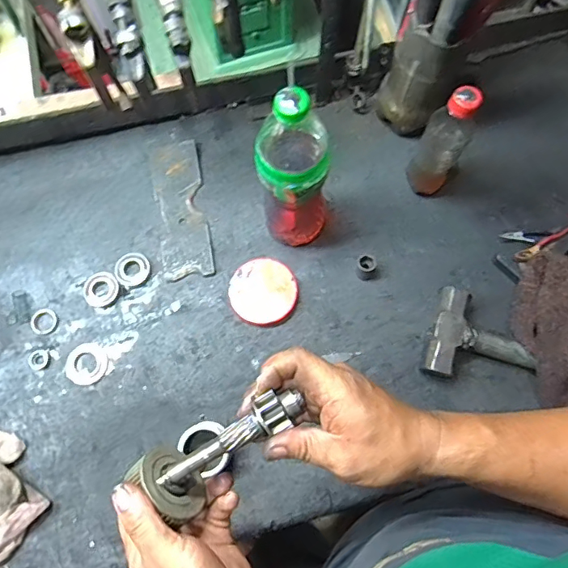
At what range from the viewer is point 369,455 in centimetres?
36.4

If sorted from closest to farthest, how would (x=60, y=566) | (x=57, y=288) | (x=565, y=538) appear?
(x=565, y=538)
(x=60, y=566)
(x=57, y=288)

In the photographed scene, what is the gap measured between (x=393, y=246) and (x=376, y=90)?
23.4 cm

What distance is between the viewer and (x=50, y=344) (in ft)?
2.125

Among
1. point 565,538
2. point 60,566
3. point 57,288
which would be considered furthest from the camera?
point 57,288

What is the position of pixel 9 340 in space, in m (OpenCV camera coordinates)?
(-0.363, 0.074, 0.652)

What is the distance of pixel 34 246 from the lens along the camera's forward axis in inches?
27.32

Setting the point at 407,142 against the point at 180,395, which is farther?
the point at 407,142

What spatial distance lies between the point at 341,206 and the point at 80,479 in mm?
491

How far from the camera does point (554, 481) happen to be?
37.9 centimetres

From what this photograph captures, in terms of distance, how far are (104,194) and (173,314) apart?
0.212 meters

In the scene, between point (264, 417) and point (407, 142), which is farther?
point (407, 142)

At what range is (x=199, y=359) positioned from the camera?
0.641 metres

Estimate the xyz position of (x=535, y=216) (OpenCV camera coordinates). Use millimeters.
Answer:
(351, -94, 688)

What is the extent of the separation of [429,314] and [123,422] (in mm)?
419

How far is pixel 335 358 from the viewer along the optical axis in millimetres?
648

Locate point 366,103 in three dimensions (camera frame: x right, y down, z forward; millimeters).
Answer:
(124, -270, 736)

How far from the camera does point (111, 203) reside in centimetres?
71.3

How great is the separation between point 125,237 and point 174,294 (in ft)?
0.371

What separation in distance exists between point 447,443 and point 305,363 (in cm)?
12.5

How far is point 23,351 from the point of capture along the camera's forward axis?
0.647 metres

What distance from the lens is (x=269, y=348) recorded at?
647mm

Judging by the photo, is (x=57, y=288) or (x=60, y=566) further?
(x=57, y=288)
